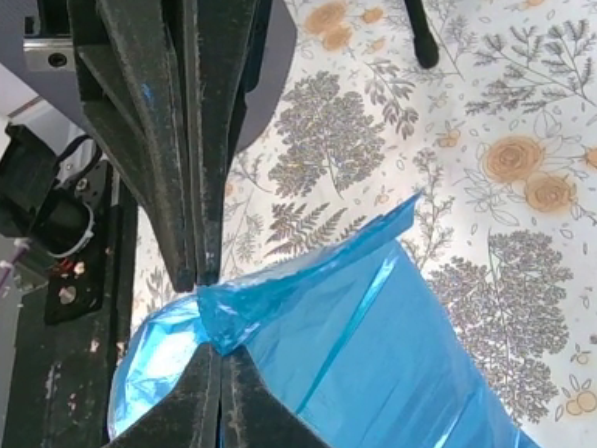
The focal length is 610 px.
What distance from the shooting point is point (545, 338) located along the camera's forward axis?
373 mm

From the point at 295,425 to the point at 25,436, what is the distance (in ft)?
1.681

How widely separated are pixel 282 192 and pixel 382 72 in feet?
0.458

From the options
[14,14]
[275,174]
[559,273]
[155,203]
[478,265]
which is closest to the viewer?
[155,203]

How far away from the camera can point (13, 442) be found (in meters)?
0.514

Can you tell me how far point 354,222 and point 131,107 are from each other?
1.069ft

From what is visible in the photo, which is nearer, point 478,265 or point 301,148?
point 478,265

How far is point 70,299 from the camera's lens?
1.901ft

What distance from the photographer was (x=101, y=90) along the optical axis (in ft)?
0.620

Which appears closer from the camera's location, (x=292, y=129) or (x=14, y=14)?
(x=14, y=14)

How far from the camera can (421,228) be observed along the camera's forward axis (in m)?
0.453

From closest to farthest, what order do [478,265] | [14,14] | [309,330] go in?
[309,330] → [478,265] → [14,14]

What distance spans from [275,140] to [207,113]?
0.428 metres

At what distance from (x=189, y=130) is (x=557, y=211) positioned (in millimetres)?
329

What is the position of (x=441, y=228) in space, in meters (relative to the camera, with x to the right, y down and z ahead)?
(0.100, 0.004, 0.446)

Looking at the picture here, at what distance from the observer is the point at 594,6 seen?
19.55 inches

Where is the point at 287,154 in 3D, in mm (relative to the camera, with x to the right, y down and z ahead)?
(-11, -62, 559)

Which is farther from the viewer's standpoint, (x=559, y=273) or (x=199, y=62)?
(x=559, y=273)

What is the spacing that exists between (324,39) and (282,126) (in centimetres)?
10.8

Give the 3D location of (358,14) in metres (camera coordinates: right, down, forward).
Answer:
(0.057, -0.202, 0.619)

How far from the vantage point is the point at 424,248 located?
0.442 meters

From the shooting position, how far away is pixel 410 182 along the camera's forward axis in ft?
1.576

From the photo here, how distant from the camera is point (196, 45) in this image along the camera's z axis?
0.146m
